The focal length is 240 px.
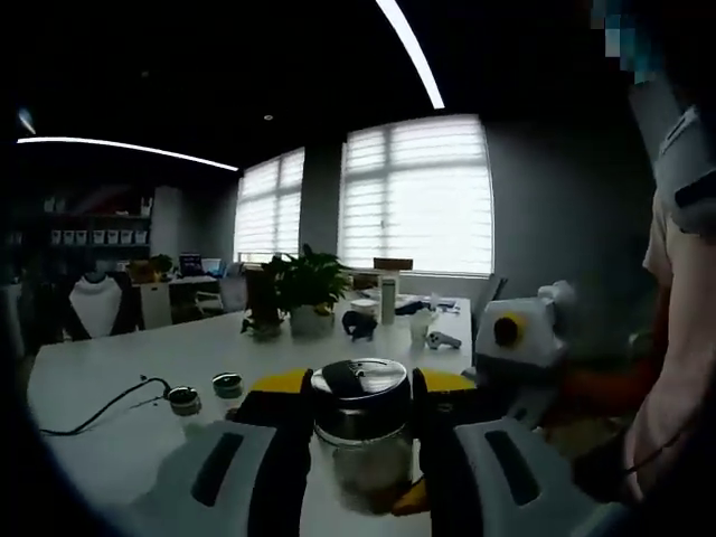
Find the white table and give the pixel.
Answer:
(112, 380)

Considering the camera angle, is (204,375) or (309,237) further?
(309,237)

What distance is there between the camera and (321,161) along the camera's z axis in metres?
2.843

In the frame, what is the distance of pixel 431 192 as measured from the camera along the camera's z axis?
2.260 metres

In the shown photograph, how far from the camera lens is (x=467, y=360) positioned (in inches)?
25.90

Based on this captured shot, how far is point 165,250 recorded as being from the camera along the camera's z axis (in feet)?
11.207

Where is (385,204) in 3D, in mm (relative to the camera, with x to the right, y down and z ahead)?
(223, -678, 2509)

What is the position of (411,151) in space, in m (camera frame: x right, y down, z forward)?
(0.507, -1.257, 2.332)

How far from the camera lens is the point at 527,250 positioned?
1.760 meters

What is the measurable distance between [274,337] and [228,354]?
237 millimetres

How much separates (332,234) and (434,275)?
128.2 cm

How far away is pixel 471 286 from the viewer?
2074mm

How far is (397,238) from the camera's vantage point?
2.454 metres

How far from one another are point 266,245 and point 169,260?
154.7 cm

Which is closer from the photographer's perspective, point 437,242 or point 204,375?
point 204,375

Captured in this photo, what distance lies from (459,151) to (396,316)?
6.062 feet

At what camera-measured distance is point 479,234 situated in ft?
6.727

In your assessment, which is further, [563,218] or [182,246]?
[182,246]

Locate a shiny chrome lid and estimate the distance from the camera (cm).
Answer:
[360, 431], 7.7 cm
